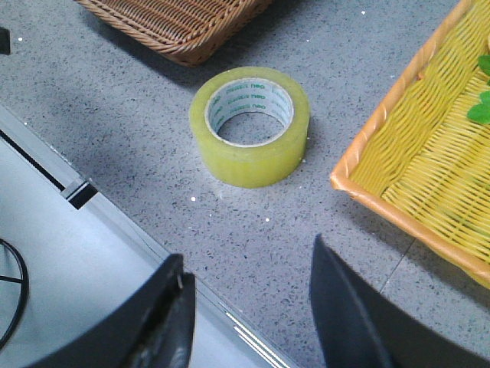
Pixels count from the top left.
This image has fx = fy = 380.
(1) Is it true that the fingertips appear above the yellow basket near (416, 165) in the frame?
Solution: No
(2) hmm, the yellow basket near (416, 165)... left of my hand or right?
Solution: Right
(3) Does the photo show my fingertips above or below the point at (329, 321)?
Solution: Above
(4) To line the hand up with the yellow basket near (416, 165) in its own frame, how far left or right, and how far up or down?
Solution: 15.4 cm right, 4.3 cm down
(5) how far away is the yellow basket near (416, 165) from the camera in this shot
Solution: 34.8 cm
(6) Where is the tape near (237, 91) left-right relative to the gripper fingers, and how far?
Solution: 1.0 cm left
